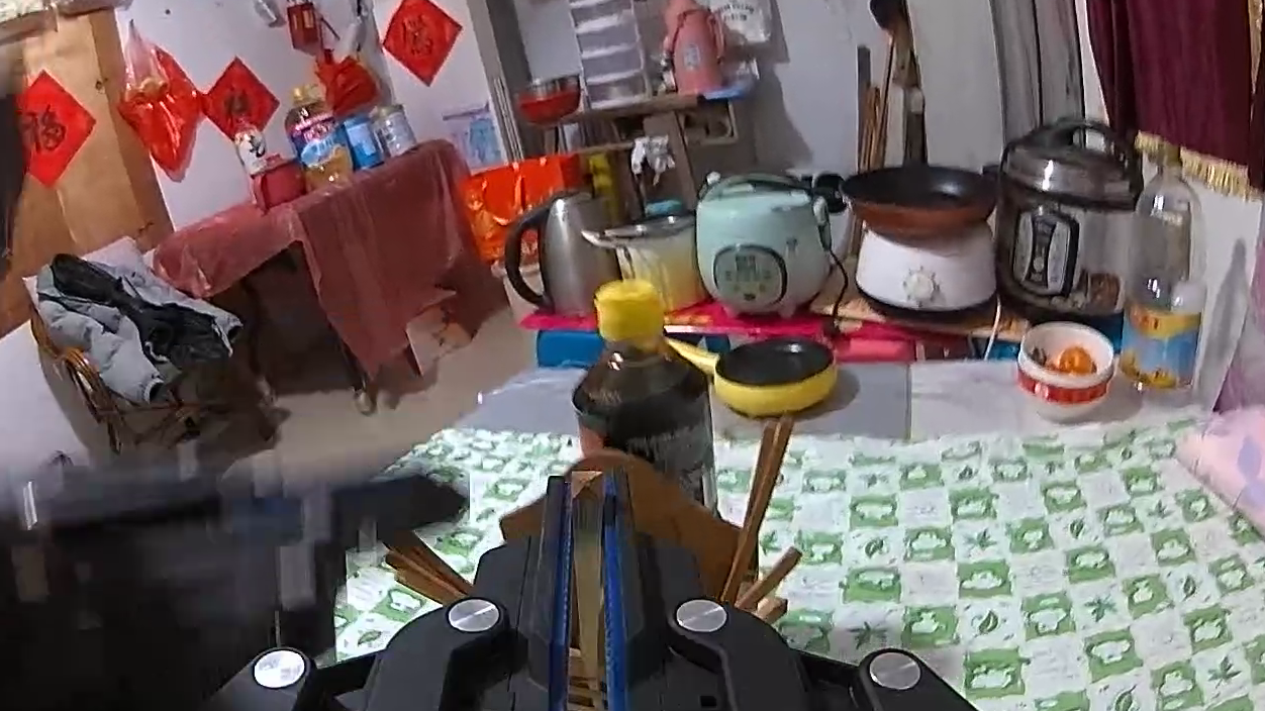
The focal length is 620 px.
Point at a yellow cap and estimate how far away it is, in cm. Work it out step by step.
Location: (629, 307)
Edge pixels: (596, 310), (663, 310)
Span in pixels = 663 - 596 = 67 px
True span ≈ 3.4 cm
Distance = focal length * true span / span in pixels = 620 * 3.4 / 67 = 31.5 cm
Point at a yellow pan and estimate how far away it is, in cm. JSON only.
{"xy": [776, 376], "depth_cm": 70.7}
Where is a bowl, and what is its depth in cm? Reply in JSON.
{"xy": [1056, 394], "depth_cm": 51.2}
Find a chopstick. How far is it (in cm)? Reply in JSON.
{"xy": [776, 439], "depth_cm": 26.4}
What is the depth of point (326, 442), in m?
1.88
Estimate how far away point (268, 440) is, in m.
1.98
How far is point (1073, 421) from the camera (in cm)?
50.2
